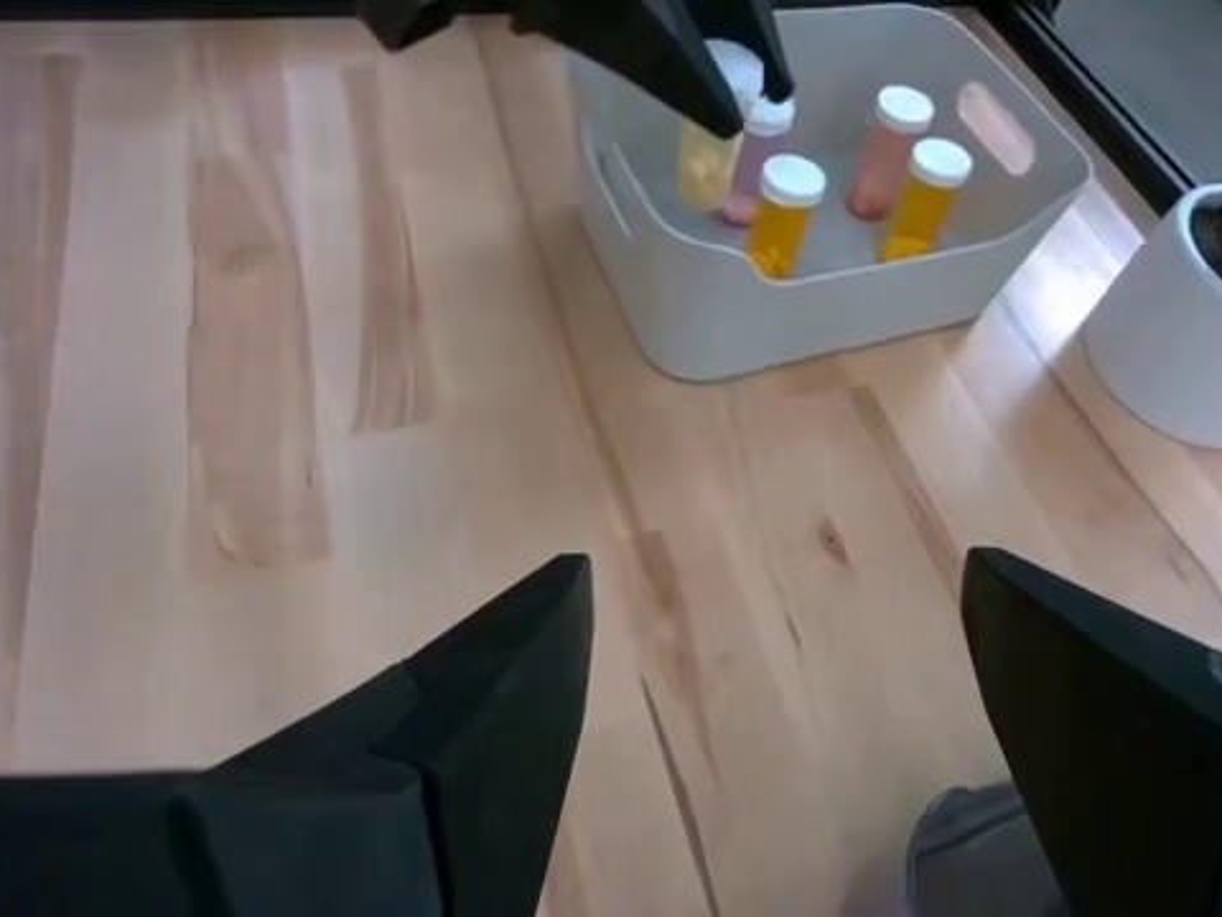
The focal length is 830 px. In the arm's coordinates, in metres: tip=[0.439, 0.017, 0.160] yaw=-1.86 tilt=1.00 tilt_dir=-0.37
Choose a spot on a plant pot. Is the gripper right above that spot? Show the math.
Plant pot: pixel (1213, 317)
Where the gripper would land: (679, 853)
Error right in the image ≈ 0.201 m
Error up in the image ≈ 0.191 m
Image right, in the arm's axes = (cos(yaw), sin(yaw)) = (cos(-1.86), sin(-1.86)) = (-0.285, -0.958)
Image up, in the arm's axes = (-sin(yaw), cos(yaw)) = (0.958, -0.285)
Move = error right × image right + error up × image up = 0.201 × (-0.285, -0.958) + 0.191 × (0.958, -0.285) = (0.126, -0.247) m
New position = tip + move = (0.439, 0.017) + (0.126, -0.247) = (0.565, -0.230) m
Length of the move = √(0.126² + (-0.247)²) = 0.277 m
Lined up (within 0.02 m)? 0.277 ≥ 0.02, so no
